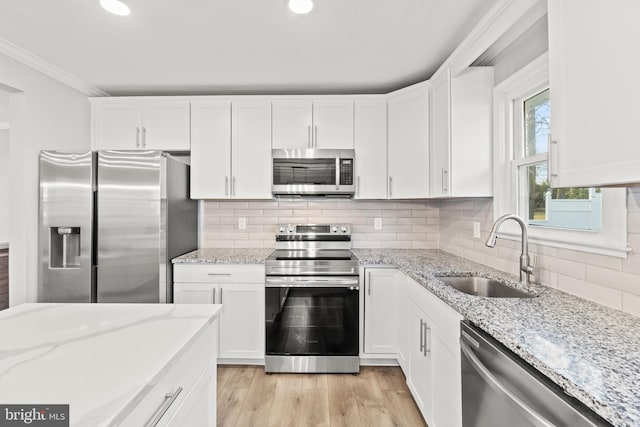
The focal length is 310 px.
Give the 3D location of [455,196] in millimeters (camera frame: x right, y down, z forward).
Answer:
(968, -121, 2215)

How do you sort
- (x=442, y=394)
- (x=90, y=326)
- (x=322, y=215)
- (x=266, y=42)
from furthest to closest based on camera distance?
(x=322, y=215), (x=266, y=42), (x=442, y=394), (x=90, y=326)

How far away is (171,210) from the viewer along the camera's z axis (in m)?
2.51

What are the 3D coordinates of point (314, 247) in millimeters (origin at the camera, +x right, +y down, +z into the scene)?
(-54, 331, 3018)

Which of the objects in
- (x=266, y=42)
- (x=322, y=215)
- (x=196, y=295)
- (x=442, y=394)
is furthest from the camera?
(x=322, y=215)

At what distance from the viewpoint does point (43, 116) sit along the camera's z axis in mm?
2443

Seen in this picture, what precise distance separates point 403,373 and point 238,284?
4.91 ft

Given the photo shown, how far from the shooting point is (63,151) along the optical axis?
239cm

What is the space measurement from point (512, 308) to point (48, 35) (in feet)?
10.2

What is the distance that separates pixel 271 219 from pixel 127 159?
1342mm

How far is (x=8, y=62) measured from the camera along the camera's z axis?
2193 millimetres

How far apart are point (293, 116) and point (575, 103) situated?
2187mm

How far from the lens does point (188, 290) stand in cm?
252

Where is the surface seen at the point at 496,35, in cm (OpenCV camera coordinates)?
(98, -99, 172)

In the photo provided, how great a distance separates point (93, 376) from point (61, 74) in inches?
112

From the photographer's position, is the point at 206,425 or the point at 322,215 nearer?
the point at 206,425

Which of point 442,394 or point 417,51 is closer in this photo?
point 442,394

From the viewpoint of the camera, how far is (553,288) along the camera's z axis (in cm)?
159

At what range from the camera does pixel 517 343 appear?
0.95 meters

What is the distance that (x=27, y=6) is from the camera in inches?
69.5

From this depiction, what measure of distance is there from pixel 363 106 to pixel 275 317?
2.00m

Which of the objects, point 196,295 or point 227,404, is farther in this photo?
point 196,295

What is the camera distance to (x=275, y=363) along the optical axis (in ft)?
8.08
